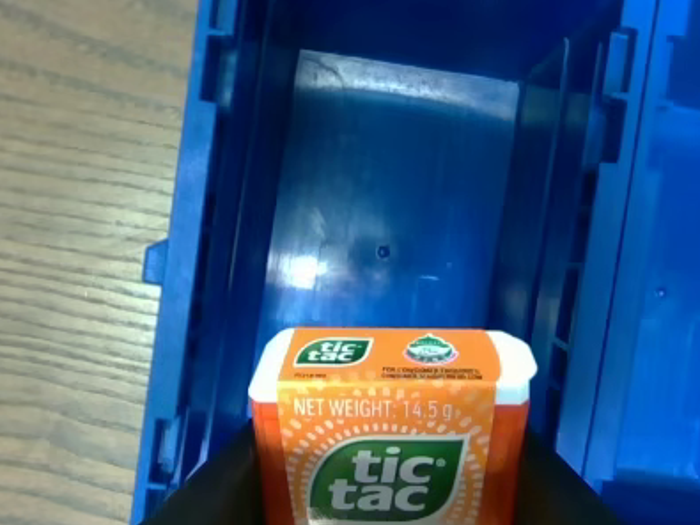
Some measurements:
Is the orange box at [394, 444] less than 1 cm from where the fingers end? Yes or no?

no

